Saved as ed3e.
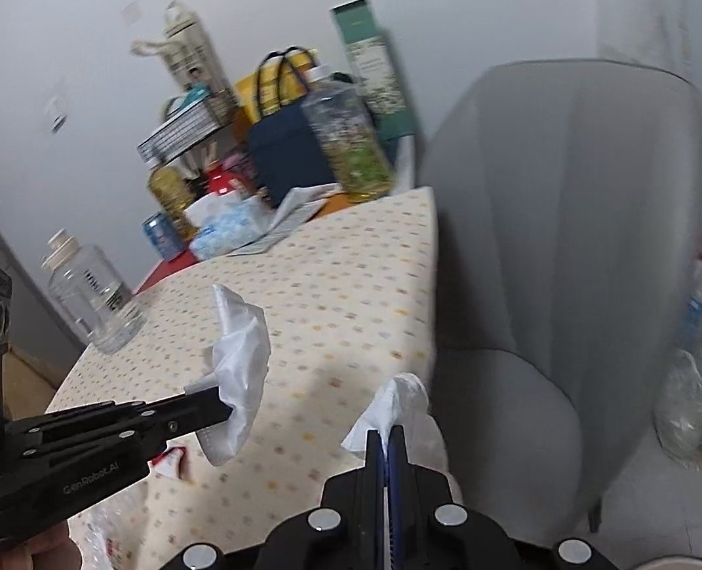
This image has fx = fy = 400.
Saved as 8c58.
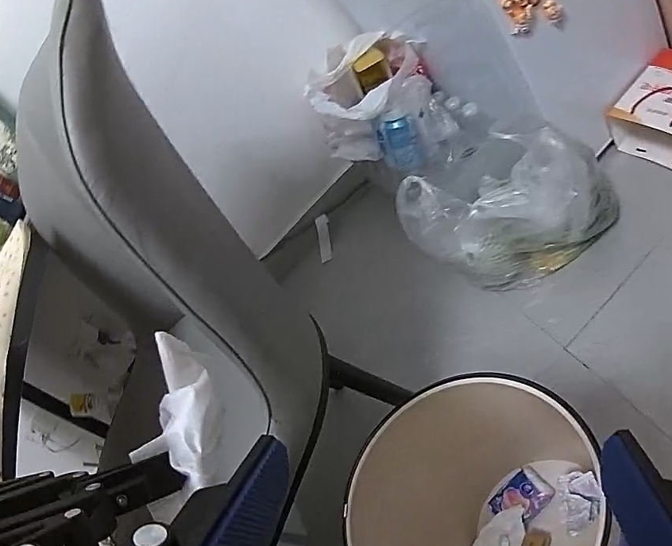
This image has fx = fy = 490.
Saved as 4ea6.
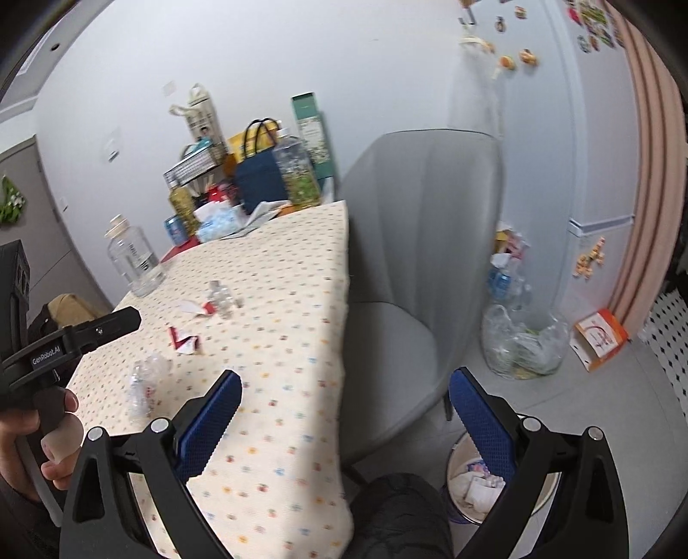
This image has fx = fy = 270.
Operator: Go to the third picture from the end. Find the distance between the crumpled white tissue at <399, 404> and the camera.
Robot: 12.2 centimeters
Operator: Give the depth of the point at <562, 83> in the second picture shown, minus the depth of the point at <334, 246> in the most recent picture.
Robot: 31.1 centimeters
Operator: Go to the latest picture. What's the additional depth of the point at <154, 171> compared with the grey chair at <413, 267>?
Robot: 30.8 centimeters
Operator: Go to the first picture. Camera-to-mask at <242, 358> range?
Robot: 18.9 centimeters
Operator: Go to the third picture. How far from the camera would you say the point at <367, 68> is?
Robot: 74.5 centimeters
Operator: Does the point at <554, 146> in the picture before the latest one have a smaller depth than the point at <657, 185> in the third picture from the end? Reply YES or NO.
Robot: NO
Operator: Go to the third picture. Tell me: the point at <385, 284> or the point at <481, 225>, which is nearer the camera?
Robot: the point at <481, 225>
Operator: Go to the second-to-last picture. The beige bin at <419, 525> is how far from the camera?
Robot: 47.7 centimeters
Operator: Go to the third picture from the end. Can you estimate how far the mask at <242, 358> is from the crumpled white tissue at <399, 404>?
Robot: 9.6 centimeters
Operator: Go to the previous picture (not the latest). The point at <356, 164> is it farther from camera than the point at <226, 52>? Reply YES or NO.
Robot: YES
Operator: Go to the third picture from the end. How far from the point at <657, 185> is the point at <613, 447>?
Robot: 27.3 centimeters
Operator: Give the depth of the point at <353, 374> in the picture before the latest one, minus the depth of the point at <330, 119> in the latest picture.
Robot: -20.5 centimeters
